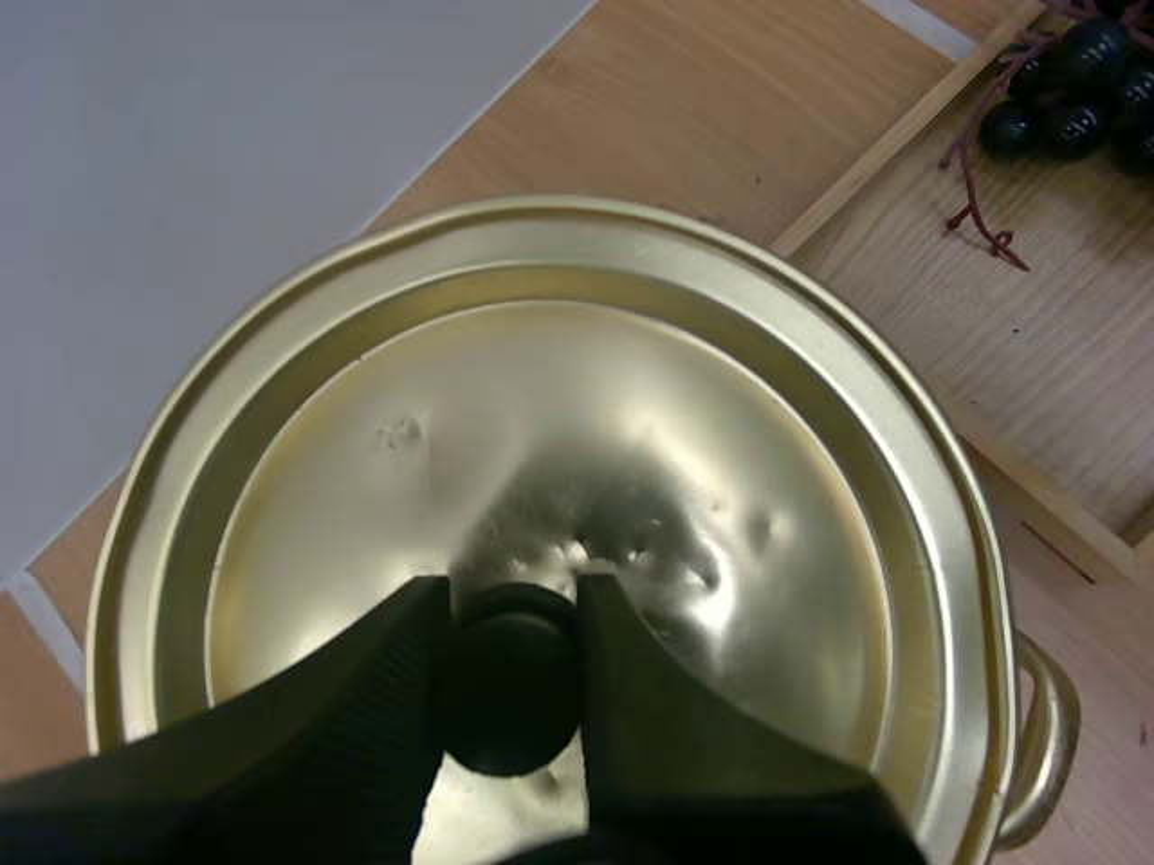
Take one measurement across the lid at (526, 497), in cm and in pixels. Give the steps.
Real size ≈ 16.1 cm
Edges: (142, 446), (998, 561)
Apparent size = √((998 - 142)² + (561 - 446)²) = 864 px
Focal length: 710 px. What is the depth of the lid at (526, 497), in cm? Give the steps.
Distance from the camera = focal length · real size / apparent size = 710 · 16.1 / 864 = 13.2 cm
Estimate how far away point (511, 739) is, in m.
0.110
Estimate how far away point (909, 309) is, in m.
0.258
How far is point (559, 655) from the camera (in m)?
0.110
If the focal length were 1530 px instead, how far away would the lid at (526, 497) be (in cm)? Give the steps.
Distance from the camera = focal length · real size / apparent size = 1530 · 16.1 / 864 = 28.5 cm
